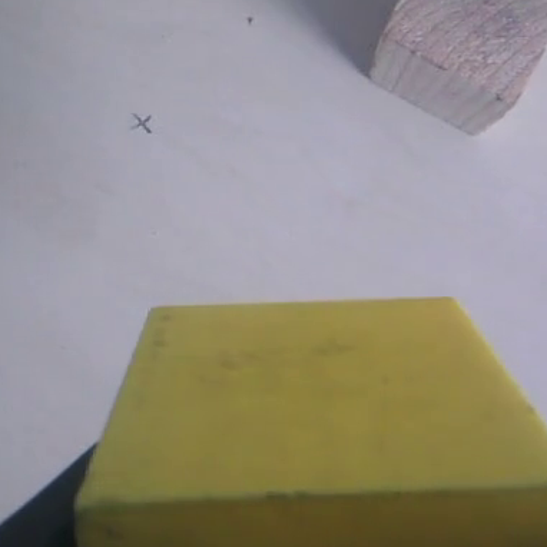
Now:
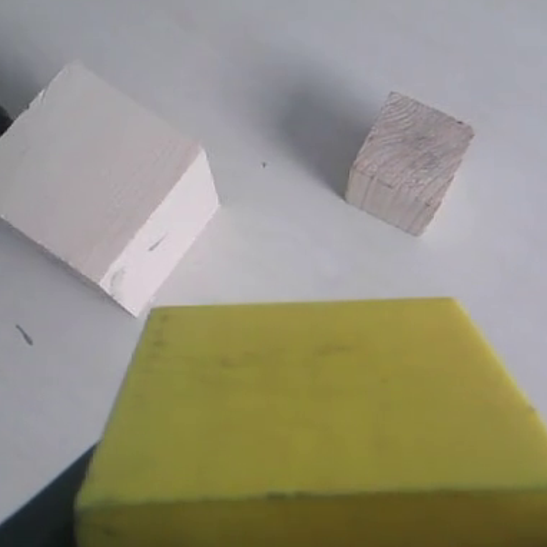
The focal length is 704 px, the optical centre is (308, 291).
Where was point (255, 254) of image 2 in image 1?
[238, 160]
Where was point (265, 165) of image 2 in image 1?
[252, 22]
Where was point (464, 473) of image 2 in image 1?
moved
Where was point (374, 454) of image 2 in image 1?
moved
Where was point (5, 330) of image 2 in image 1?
out of view
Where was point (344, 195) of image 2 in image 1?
[368, 71]
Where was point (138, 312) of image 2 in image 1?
[72, 246]
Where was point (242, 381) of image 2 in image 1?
moved
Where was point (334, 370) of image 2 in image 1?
moved
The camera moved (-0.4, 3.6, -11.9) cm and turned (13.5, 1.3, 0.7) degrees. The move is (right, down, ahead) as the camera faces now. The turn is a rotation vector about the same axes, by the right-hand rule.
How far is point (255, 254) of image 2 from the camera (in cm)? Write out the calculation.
Match in image 1: (238, 160)
Lens distortion: small
Corrected for the turn = (238, 160) rotated by (-13.5, -1.3, -0.7) degrees = (222, 328)
Parallax in y = 328 - 254 = 74 px
Pixels from centre = 328 - 291 = 37 px
Depth = (focal length * move down - pixels from centre * move ahead) / parallax = (704 * 3.6 - 37 * (-11.9)) / 74 = (2534.4 - (-440.3)) / 74 = 2974.7 / 74 = 40.2 cm
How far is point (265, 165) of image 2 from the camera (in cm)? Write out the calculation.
Match in image 1: (252, 22)
Lens distortion: small
Corrected for the turn = (252, 22) rotated by (-13.5, -1.3, -0.7) degrees = (237, 200)
Parallax in y = 200 - 165 = 35 px
Pixels from centre = 200 - 291 = -91 px
Depth = (focal length * move down - pixels from centre * move ahead) / parallax = (704 * 3.6 - (-91) * (-11.9)) / 35 = (2534.4 - 1082.9) / 35 = 1451.5 / 35 = 41.5 cm
